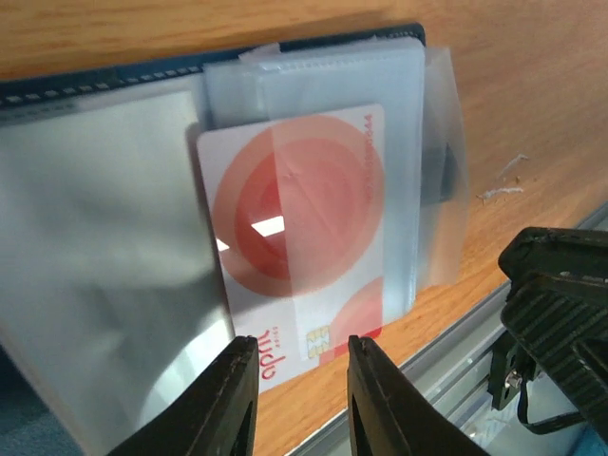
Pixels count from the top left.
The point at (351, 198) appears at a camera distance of 11 centimeters.
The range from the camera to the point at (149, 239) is 9 centimeters.
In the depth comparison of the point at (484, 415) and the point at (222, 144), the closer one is the point at (222, 144).
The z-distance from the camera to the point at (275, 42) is 10 centimeters.
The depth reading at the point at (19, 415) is 9 centimeters.
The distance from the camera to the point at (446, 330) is 21 centimeters.
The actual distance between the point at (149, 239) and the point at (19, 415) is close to 5 centimeters.
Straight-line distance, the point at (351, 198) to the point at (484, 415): 27 centimeters.
